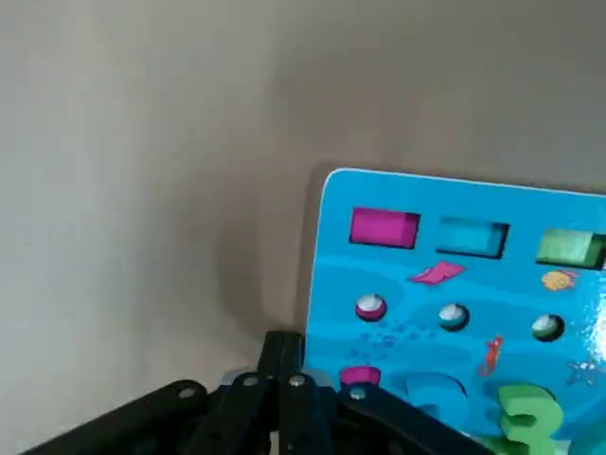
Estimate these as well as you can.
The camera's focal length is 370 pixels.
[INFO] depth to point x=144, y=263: 15 cm
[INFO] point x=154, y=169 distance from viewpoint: 14 cm
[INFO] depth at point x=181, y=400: 10 cm
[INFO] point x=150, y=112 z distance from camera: 14 cm
